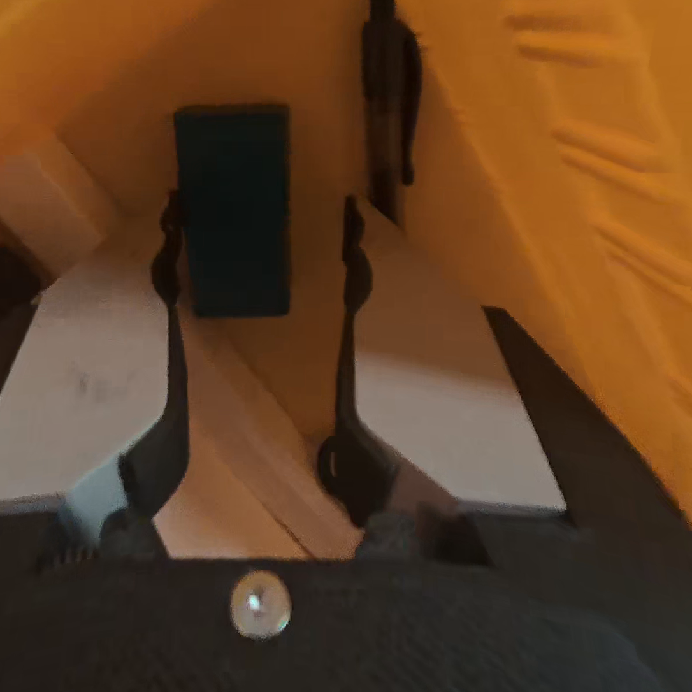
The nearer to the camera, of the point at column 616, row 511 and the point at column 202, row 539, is the point at column 616, row 511.
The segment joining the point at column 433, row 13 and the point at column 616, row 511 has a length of 0.10 m.
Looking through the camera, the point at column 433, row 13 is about 0.11 m away.
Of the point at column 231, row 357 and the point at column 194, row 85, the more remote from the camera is the point at column 231, row 357.
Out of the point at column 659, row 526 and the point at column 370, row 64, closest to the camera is the point at column 659, row 526.
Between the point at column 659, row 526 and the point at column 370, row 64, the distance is 0.11 m.
